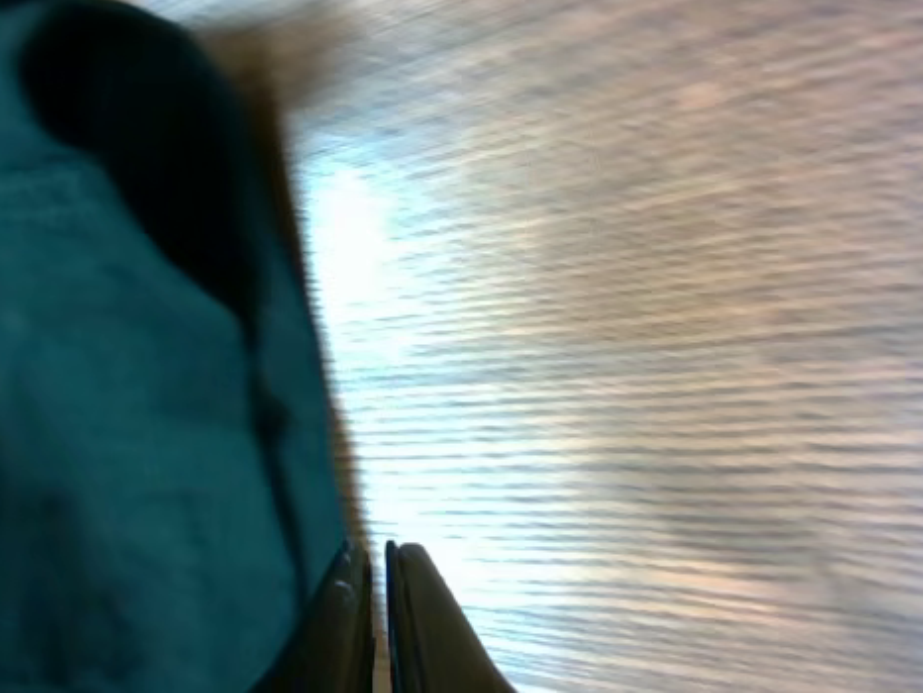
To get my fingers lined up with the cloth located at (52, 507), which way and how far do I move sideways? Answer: 3.9 inches left
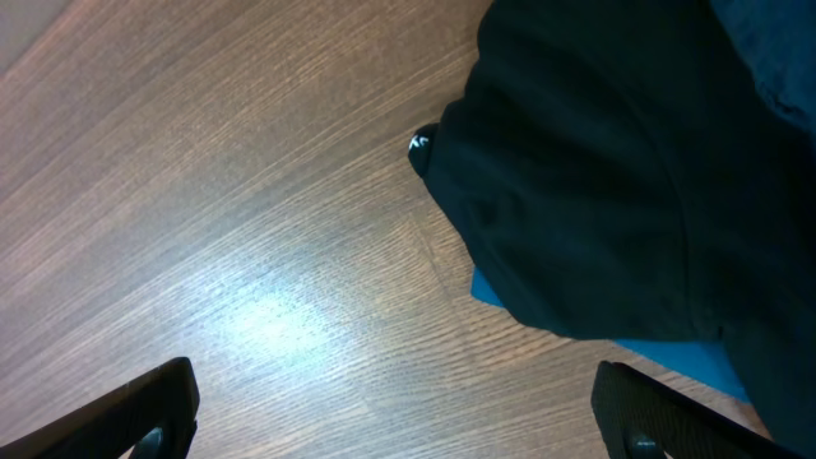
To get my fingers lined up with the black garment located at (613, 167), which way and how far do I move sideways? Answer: 3.8 inches right
